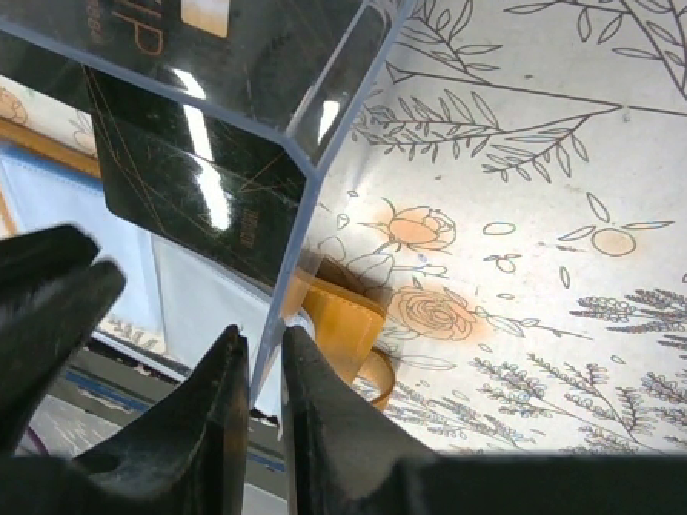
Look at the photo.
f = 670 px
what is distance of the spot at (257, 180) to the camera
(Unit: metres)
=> 0.133
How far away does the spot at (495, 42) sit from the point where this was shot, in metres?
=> 0.129
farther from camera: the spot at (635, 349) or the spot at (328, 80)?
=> spot at (635, 349)
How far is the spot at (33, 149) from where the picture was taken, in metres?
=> 0.215
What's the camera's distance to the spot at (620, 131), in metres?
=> 0.136
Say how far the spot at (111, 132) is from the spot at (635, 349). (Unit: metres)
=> 0.146
